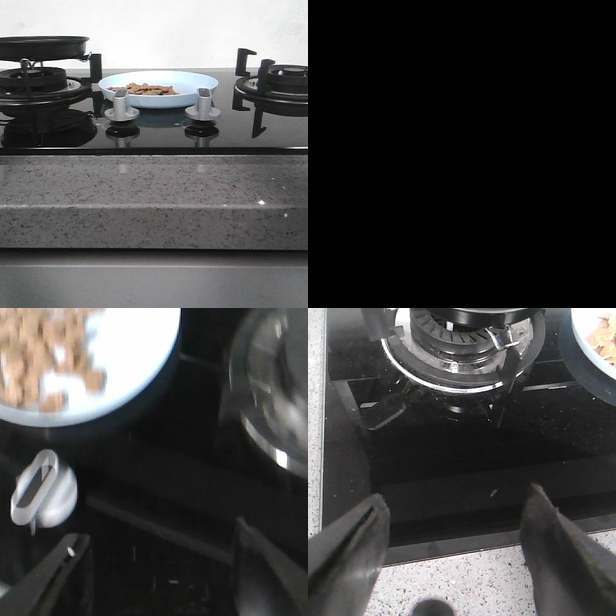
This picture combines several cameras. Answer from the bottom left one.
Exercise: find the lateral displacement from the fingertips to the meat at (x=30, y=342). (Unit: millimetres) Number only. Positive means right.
-101
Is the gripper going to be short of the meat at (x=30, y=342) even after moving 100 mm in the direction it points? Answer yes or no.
Yes.
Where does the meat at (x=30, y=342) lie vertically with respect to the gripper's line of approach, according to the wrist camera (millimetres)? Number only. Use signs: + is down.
-43
